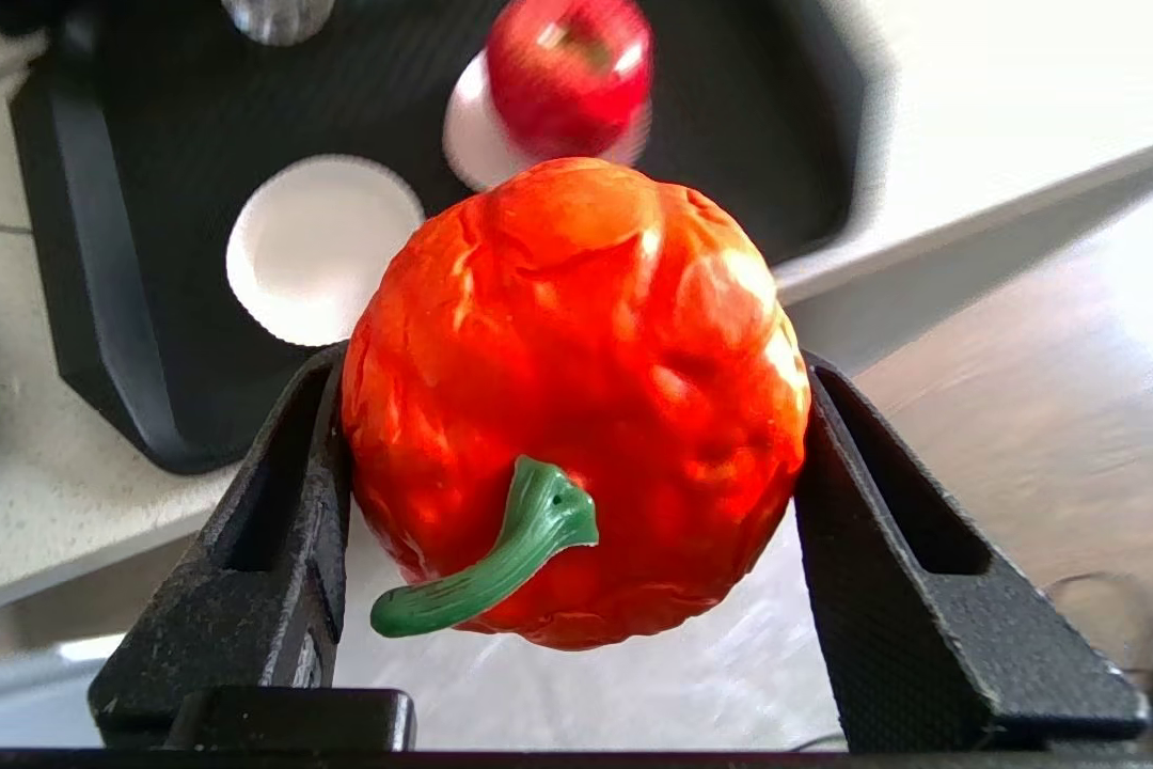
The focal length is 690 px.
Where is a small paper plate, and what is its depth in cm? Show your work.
Location: (331, 217)
Endpoints: (262, 325), (367, 160)
Size in pixels = √((367 - 262)² + (325 - 160)²) = 196 px
Actual size ≈ 10.4 cm
Depth = focal length × actual size / size in pixels = 690 × 10.4 / 196 = 36.6 cm
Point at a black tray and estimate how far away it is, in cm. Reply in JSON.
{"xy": [164, 110], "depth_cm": 40.8}
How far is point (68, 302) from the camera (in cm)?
35.7
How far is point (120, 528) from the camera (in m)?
0.351
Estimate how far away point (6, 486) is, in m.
0.362
